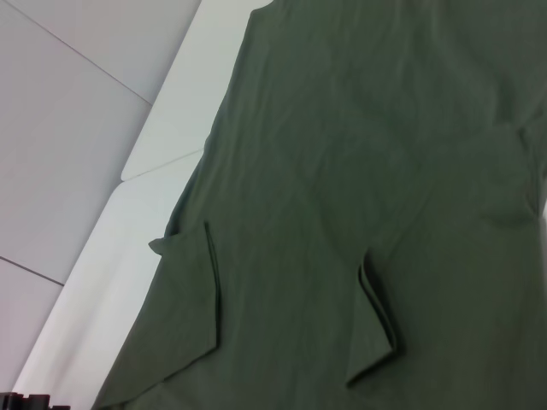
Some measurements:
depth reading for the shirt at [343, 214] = 0.428 metres.
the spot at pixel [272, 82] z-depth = 0.677 metres.
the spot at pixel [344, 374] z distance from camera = 0.344 metres.
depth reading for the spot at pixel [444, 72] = 0.427 metres.
